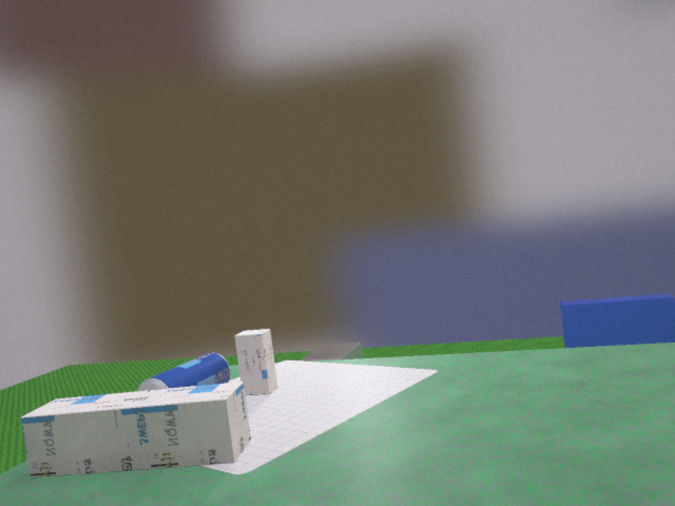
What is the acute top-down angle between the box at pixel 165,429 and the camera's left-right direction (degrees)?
7 degrees
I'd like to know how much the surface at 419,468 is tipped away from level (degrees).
0 degrees
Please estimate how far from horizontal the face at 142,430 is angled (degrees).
90 degrees
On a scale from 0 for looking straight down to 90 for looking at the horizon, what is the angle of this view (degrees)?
87 degrees
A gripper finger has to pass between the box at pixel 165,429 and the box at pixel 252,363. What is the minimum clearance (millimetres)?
164 mm
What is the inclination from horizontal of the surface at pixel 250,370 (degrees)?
90 degrees
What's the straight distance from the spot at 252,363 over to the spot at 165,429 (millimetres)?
226 mm
